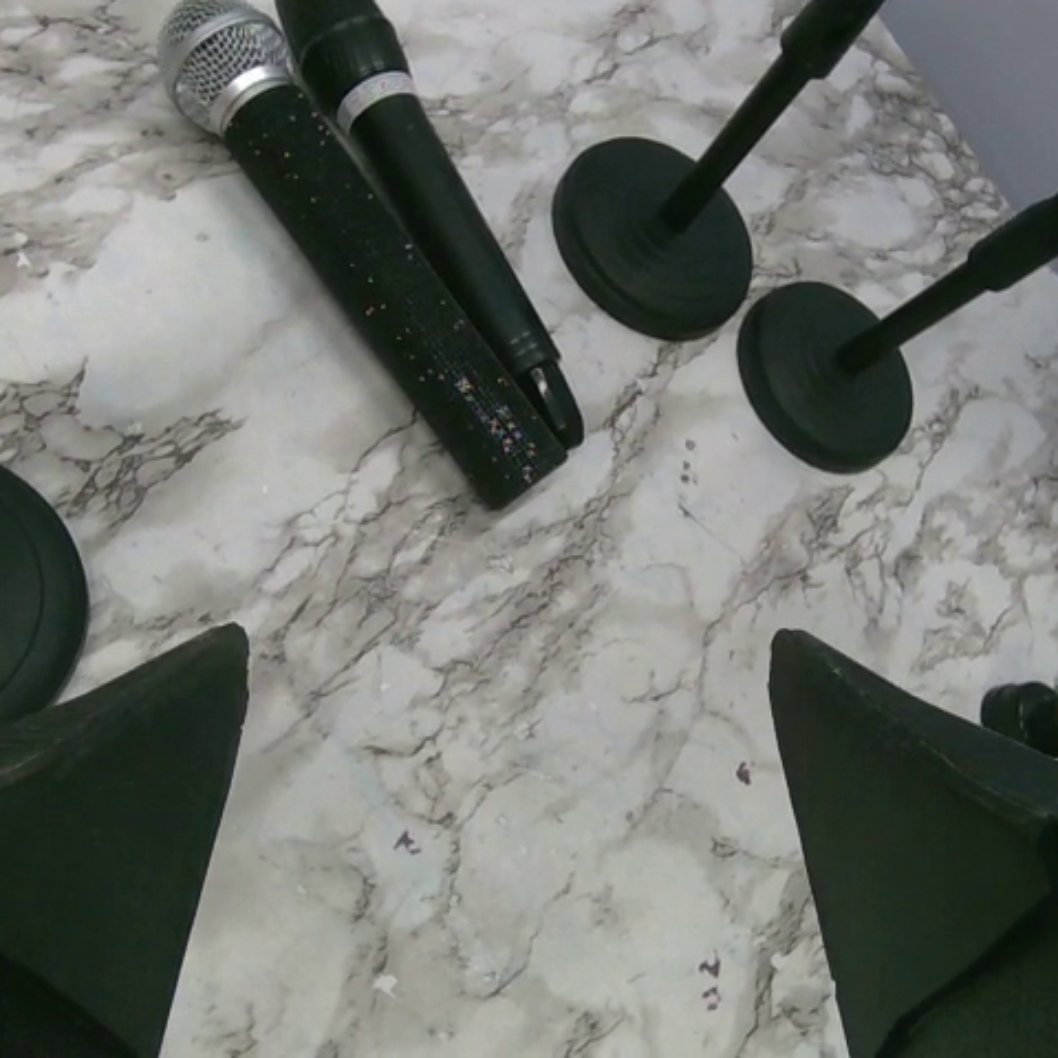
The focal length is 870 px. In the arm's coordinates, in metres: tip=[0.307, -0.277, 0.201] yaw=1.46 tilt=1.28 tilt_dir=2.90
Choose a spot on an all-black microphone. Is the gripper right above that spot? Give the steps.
All-black microphone: pixel (347, 49)
Where the gripper would land: (315, 768)
Offset right in the picture: about -0.026 m (as if seen from straight overhead; perspective puts the point's pixel right of the landing spot)
Offset up in the picture: about 0.284 m
Picture right, in the arm's axes = (cos(yaw), sin(yaw)) = (cos(1.46), sin(1.46)) = (0.111, 0.994)
Picture up, in the arm's axes = (-sin(yaw), cos(yaw)) = (-0.994, 0.111)
Move = offset right * picture right + offset up * picture up = -0.026 * (0.111, 0.994) + 0.284 * (-0.994, 0.111) = (-0.285, 0.006) m
Target = tip + move = (0.307, -0.277) + (-0.285, 0.006) = (0.022, -0.271) m
Length of the move = sqrt((-0.285)^2 + 0.006^2) = 0.285 m
Lined up (within 0.02 m)? 0.285 >= 0.02, so no
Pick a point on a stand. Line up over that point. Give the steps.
Stand: pixel (651, 232)
Where the gripper would land: (315, 768)
Offset right in the picture: about 0.132 m
Offset up in the picture: about 0.261 m
Picture right, in the arm's axes = (cos(yaw), sin(yaw)) = (cos(1.46), sin(1.46)) = (0.111, 0.994)
Picture up, in the arm's axes = (-sin(yaw), cos(yaw)) = (-0.994, 0.111)
Move = offset right * picture right + offset up * picture up = 0.132 * (0.111, 0.994) + 0.261 * (-0.994, 0.111) = (-0.245, 0.160) m
Target = tip + move = (0.307, -0.277) + (-0.245, 0.160) = (0.062, -0.117) m
Length of the move = sqrt((-0.245)^2 + 0.160^2) = 0.293 m
Lined up already (within 0.02 m)? 0.293 >= 0.02, so no
